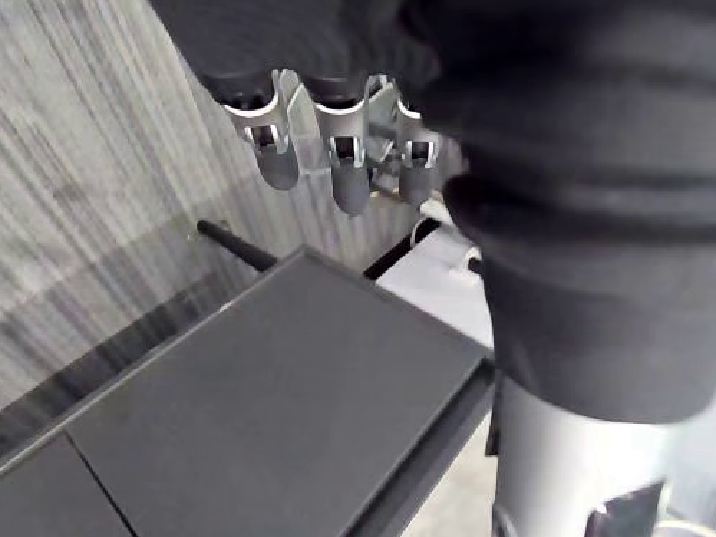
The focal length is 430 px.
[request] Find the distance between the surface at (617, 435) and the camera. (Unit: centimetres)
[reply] 6.8 centimetres
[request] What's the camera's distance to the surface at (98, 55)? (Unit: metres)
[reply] 0.590 metres
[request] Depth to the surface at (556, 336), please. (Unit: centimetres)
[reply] 6.4 centimetres
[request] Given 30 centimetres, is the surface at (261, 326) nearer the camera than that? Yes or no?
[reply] no
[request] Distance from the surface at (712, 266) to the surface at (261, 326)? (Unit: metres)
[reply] 0.539 metres
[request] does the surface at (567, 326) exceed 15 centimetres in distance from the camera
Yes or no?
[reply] no
